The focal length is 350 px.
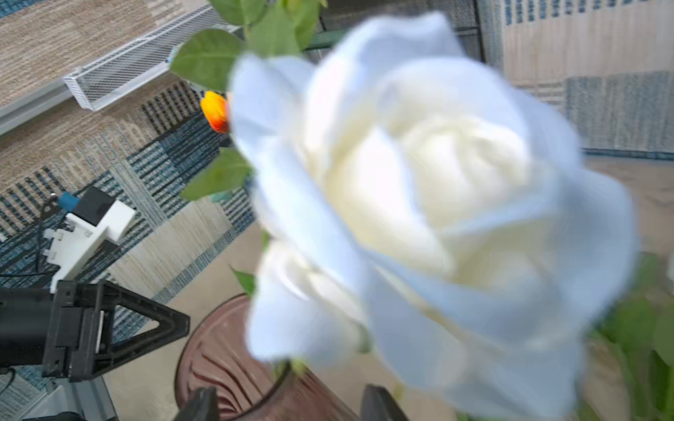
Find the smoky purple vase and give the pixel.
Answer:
(282, 418)

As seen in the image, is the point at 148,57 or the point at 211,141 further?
the point at 211,141

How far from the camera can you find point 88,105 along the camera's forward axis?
478 mm

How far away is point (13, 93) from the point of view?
47.3 centimetres

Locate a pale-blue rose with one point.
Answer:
(416, 205)

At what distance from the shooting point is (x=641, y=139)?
573 mm

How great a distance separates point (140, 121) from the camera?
2.021ft

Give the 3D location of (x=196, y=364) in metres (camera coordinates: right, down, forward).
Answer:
(-0.105, 0.106, 0.244)

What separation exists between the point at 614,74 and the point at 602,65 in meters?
0.020

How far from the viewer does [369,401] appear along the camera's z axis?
0.292 feet

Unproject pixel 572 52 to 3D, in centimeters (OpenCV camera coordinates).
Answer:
(33.6, -21.4, 56.0)

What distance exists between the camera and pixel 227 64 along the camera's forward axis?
20.3 centimetres

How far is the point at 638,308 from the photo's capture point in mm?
377

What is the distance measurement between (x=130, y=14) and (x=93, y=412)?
62.8 centimetres

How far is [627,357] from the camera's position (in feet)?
1.212

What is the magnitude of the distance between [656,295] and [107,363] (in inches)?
19.27

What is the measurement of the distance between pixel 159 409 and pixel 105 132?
17.59 inches

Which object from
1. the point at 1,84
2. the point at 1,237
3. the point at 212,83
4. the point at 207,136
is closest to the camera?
the point at 212,83

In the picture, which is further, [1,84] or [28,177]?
[28,177]
